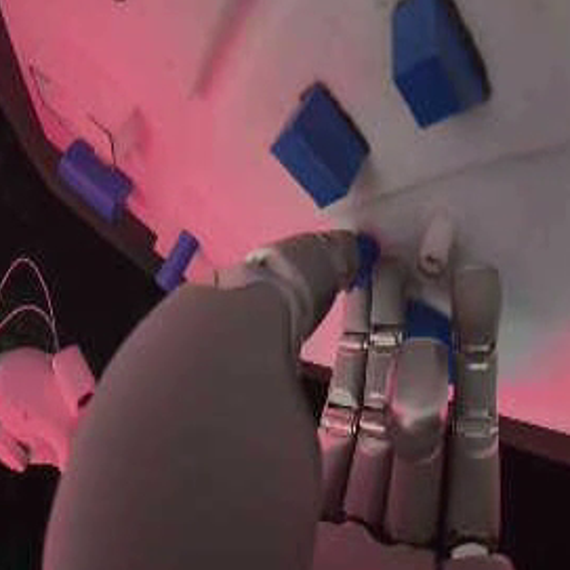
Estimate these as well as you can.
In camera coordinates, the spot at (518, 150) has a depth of 5.1 cm.
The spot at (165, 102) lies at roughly 12.1 cm from the camera.
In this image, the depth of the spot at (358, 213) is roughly 10.9 cm.
